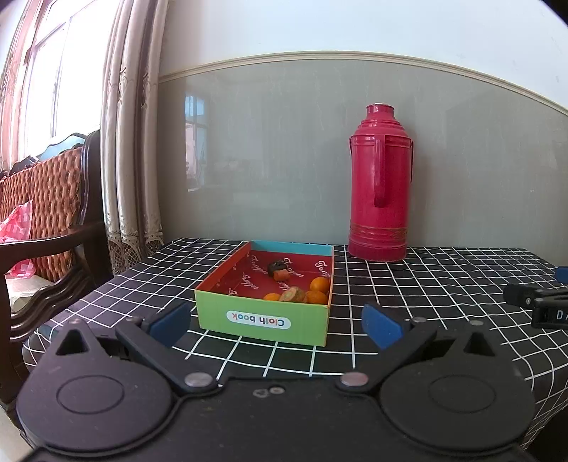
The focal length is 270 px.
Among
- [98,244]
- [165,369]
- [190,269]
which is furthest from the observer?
[98,244]

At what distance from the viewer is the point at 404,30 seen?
53.8 centimetres

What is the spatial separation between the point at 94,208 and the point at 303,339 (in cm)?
79.1

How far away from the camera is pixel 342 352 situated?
283 millimetres

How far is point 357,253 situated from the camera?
599 millimetres

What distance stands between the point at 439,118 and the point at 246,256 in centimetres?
63.6

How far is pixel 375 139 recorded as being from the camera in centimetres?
48.0

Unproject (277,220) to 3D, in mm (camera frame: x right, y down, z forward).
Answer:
(-3, -56, 745)

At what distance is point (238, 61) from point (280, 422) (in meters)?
0.844

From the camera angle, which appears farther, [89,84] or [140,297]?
[89,84]

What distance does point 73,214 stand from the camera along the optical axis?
67.9 cm

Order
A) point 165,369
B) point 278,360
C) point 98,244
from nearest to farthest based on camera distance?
1. point 165,369
2. point 278,360
3. point 98,244

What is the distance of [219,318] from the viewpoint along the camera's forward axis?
0.310 m

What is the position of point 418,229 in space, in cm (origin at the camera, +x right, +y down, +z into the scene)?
(39.0, -3.1, 67.0)

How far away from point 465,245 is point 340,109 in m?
0.534

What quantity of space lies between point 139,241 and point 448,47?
1120 mm

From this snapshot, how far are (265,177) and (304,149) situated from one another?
134 mm

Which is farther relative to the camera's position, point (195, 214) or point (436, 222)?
point (195, 214)

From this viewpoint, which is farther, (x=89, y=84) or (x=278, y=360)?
(x=89, y=84)

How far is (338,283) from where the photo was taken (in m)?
0.470

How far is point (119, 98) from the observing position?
58.5 centimetres

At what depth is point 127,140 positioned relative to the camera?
623 millimetres

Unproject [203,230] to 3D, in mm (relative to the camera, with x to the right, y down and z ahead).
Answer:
(-232, -32, 798)
